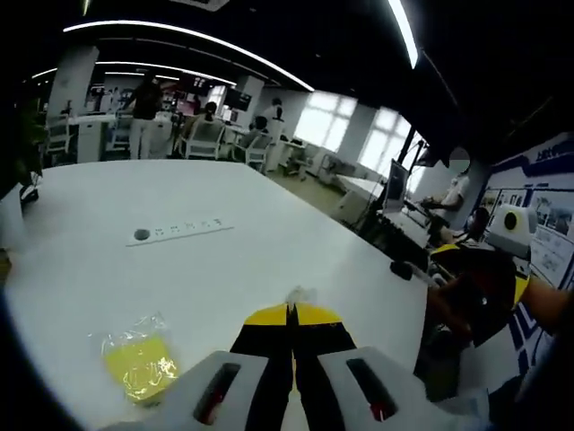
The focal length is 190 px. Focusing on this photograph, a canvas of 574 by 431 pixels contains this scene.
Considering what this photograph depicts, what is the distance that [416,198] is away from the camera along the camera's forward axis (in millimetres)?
3742

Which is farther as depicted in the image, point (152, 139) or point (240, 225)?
point (152, 139)

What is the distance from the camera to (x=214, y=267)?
0.346m

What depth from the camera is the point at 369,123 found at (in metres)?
4.319

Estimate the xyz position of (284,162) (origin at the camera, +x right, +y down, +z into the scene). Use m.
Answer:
(-0.159, -1.356, 4.778)

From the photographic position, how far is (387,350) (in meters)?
0.273

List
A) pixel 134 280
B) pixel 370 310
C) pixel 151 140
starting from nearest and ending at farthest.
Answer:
pixel 134 280, pixel 370 310, pixel 151 140

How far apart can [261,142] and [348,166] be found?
2.663m

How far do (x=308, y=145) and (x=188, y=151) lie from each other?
3460mm

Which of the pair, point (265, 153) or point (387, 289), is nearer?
point (387, 289)

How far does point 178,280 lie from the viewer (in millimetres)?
280

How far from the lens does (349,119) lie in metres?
4.605

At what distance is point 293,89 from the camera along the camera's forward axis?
531.3cm

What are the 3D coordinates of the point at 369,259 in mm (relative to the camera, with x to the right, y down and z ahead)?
(267, 150, 592)

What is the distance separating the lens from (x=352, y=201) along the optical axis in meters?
2.627

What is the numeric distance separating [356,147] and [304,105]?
2167mm

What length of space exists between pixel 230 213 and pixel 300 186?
3.703 m

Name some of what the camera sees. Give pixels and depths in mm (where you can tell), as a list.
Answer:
- flush socket panel [179,231]: 394 mm
- white table [225,269]: 352 mm
- yellow silicone block [139,359]
